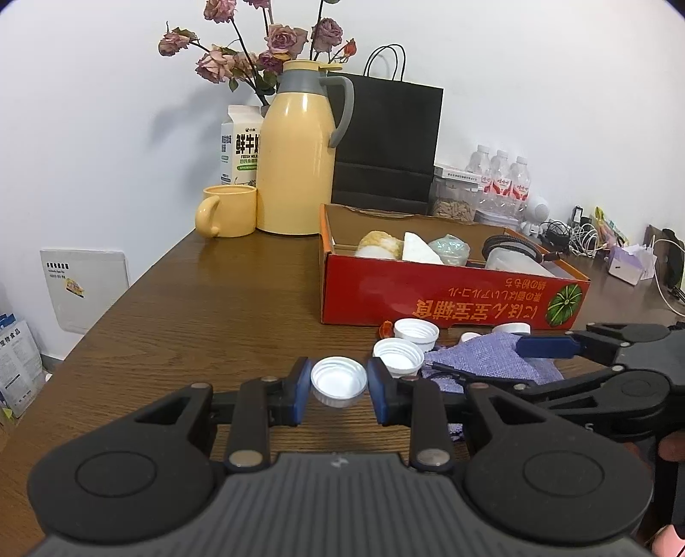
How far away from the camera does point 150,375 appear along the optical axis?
0.21 m

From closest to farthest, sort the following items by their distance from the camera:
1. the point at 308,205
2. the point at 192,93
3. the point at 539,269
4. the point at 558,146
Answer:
1. the point at 539,269
2. the point at 308,205
3. the point at 192,93
4. the point at 558,146

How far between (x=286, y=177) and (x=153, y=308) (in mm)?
309

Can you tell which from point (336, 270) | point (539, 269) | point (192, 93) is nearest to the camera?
point (336, 270)

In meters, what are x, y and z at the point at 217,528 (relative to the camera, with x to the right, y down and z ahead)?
(-0.020, 0.040, 0.038)

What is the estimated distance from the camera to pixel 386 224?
49.0cm

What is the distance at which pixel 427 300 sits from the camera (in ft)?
0.97

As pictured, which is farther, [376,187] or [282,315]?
[376,187]

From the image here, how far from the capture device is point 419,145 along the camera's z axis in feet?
2.04

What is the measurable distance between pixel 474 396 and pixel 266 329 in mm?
226

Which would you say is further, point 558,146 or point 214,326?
point 558,146

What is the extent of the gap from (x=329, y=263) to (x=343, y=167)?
0.43 metres

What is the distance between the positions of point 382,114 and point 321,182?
23.2cm

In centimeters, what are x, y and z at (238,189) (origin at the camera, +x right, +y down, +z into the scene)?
(-18.9, -17.8, 55.1)

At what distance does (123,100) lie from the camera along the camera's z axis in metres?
0.61

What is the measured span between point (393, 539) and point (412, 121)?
0.70 m

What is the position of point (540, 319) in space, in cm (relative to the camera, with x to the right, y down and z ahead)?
(23.5, 3.9, 32.1)

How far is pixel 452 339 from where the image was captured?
0.30 meters

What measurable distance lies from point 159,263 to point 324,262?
0.859 feet

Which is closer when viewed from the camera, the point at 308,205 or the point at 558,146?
the point at 308,205

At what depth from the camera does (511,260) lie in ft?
1.13

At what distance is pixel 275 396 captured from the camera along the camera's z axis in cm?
10.2

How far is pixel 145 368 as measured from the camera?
215mm
